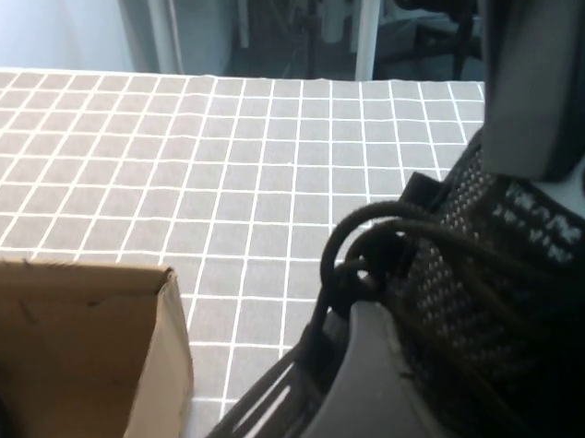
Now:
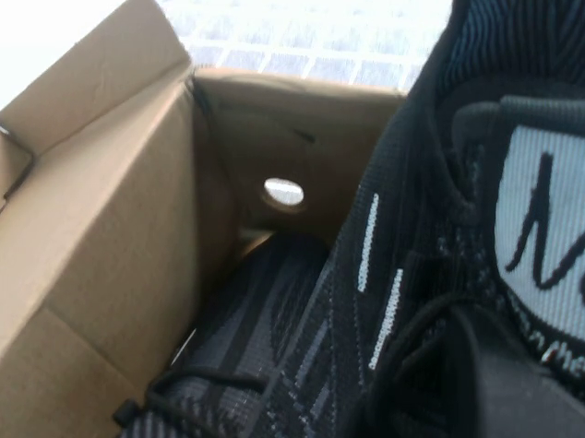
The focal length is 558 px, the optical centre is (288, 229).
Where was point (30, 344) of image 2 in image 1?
out of view
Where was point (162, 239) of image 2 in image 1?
out of view
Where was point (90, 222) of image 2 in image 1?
out of view
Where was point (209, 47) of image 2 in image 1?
out of view
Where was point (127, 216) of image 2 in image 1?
out of view
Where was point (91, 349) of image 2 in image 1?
out of view
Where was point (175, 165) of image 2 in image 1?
out of view
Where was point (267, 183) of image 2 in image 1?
out of view
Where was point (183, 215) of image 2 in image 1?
out of view
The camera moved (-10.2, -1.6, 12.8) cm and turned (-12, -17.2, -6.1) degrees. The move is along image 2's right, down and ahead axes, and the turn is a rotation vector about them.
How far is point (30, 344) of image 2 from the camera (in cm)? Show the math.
Same point in image 1: out of view, so can't triangulate
Estimated depth ≈ 21.4 cm
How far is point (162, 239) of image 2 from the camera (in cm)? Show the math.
Same point in image 1: out of view, so can't triangulate
Estimated depth ≈ 27.6 cm
